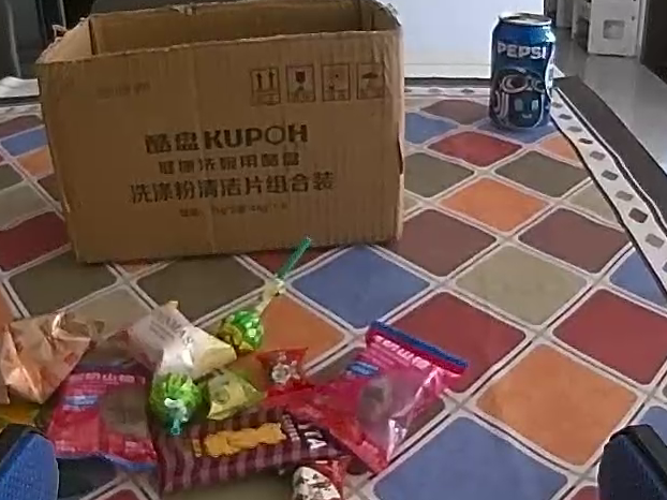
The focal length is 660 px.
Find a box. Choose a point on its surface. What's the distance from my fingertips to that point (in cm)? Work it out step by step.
Where the fingertips would meet: at (333, 413), depth ~ 12.9 cm
Box: at (228, 148), depth ~ 41.0 cm
Ahead = object depth - fingertip depth = 41.0 - 12.9 = 28.1 cm
Right of the fingertips ~ -6.3 cm
Down from the fingertips ~ -8.8 cm
Straight-line distance = sqrt(ahead**2 + right**2 + down**2) = sqrt(28.1**2 + (-6.3)**2 + (-8.8)**2) = 30.1 cm
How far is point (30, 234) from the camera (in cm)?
49.5
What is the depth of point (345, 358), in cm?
36.1
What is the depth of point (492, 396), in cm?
32.7
